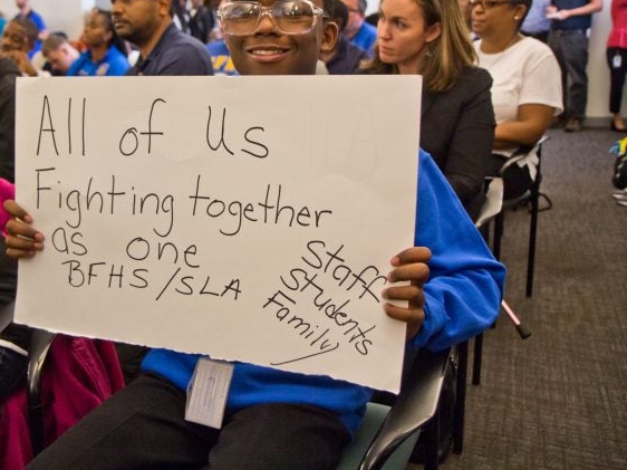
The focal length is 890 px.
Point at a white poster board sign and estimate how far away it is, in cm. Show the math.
Position in the image: (223, 213)
Opposite edges: (19, 193), (411, 237)
Apparent size = √((411 - 19)² + (237 - 193)²) = 394 px
Actual size ≈ 59.9 cm
Depth = focal length · actual size / apparent size = 890 · 59.9 / 394 = 135.3 cm
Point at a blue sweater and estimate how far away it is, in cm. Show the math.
Position in the image: (443, 325)
Opposite edges: (229, 405), (486, 248)
Apparent size = √((486 - 229)² + (405 - 248)²) = 301 px
Actual size ≈ 48.0 cm
Depth = focal length · actual size / apparent size = 890 · 48.0 / 301 = 141.9 cm
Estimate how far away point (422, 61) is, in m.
2.42
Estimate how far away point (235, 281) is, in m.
1.35
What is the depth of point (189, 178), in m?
1.37
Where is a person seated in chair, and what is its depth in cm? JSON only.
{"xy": [444, 76], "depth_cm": 233.6}
